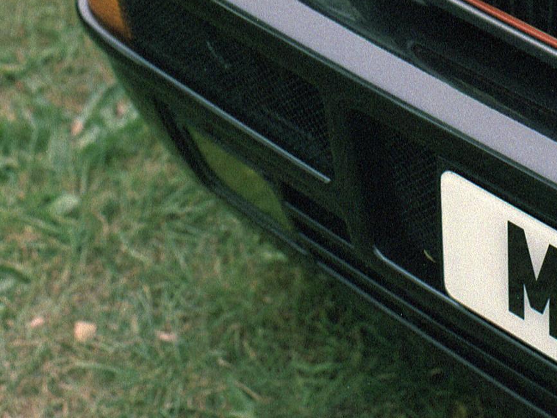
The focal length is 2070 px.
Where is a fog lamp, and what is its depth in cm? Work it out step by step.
Location: (242, 180)
Edge pixels: (191, 133), (292, 228)
Apparent span = sqrt((292 - 191)^2 + (228 - 133)^2) = 139 px
Actual span ≈ 12.9 cm
Depth = focal length * actual span / apparent span = 2070 * 12.9 / 139 = 192.1 cm
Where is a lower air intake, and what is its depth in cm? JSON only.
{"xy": [228, 73], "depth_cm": 179.5}
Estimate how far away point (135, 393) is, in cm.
207.7
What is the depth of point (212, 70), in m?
1.809
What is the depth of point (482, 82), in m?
1.633
